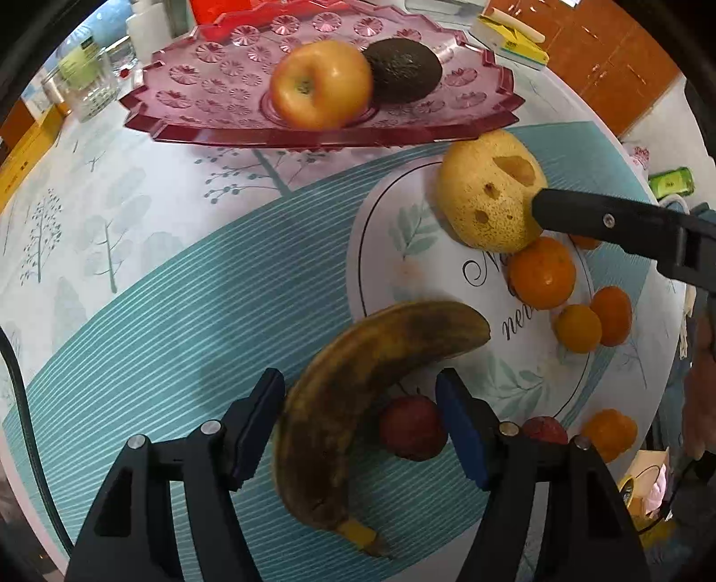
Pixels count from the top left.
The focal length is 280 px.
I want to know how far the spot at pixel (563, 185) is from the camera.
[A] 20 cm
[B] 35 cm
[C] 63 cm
[A]
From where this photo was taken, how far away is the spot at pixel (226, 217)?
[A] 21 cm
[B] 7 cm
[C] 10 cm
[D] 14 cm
[D]
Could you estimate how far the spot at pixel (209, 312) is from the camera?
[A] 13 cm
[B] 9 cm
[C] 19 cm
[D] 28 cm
[A]
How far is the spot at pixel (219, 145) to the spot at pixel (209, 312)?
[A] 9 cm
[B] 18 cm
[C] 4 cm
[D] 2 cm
[A]
